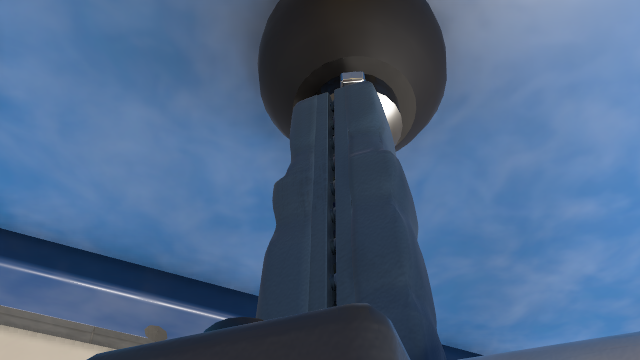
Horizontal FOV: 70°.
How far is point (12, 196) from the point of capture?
0.819ft

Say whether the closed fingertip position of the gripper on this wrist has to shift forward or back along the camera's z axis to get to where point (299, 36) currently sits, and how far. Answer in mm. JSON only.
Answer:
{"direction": "forward", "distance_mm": 19}

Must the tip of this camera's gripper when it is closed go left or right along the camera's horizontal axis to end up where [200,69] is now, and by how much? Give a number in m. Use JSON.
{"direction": "left", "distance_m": 0.058}

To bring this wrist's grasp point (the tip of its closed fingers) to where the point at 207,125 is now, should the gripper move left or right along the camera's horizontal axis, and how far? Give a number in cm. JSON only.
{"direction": "left", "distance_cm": 6.0}

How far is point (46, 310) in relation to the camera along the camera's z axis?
0.933ft

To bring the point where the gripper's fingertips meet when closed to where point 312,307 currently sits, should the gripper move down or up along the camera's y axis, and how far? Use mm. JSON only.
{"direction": "down", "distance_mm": 39}

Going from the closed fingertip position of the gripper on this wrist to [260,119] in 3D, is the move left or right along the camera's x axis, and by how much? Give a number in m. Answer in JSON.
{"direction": "left", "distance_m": 0.035}

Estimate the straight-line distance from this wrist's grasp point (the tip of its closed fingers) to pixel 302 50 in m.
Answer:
0.034

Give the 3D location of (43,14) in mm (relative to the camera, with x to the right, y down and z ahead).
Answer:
(-110, -66, 182)

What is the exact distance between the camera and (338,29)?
0.150 metres

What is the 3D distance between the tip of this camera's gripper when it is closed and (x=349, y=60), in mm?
26

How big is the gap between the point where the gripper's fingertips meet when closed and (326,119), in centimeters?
1.8

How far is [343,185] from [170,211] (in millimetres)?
182

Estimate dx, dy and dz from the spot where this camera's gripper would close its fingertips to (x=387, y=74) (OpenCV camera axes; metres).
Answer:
(0.016, -0.018, 0.018)

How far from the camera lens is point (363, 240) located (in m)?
0.083

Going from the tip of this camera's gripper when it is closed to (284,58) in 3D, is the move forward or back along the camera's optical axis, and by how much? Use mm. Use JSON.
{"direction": "forward", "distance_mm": 23}

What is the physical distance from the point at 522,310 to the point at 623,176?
0.124 meters

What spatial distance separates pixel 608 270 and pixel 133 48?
0.971 feet

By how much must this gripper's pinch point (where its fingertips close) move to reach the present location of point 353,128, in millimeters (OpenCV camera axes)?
(1, 5, -24)

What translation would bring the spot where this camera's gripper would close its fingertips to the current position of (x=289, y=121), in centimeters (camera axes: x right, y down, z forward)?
(-1.8, -0.4, 3.3)
